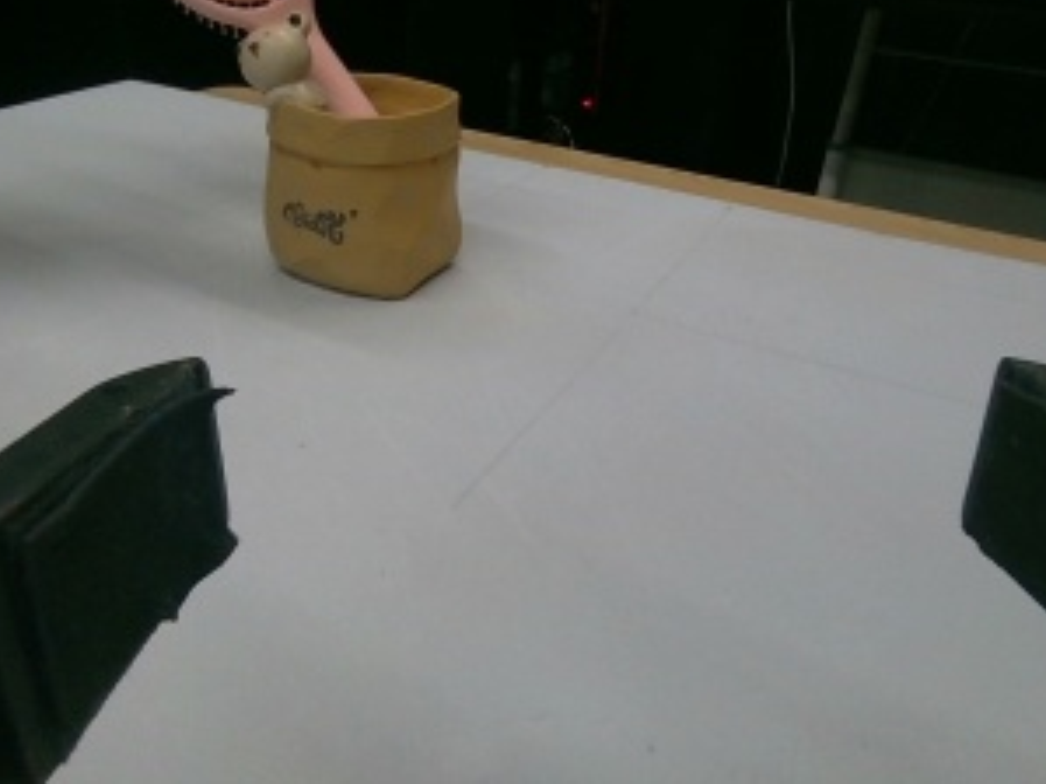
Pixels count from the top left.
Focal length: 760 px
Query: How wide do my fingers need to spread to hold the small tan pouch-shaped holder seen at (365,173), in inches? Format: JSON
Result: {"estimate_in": 3.0}
